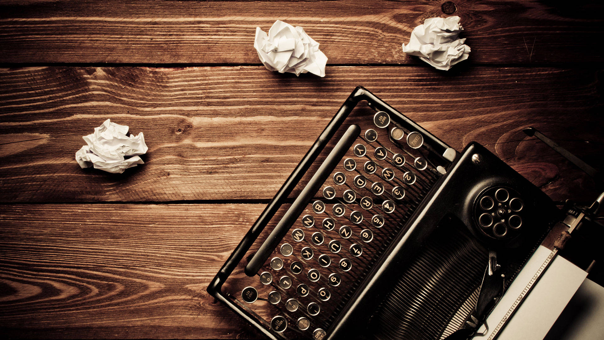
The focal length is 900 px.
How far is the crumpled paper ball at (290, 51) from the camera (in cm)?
107.3
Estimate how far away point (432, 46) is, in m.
1.08
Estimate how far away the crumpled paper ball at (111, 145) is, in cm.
107.1
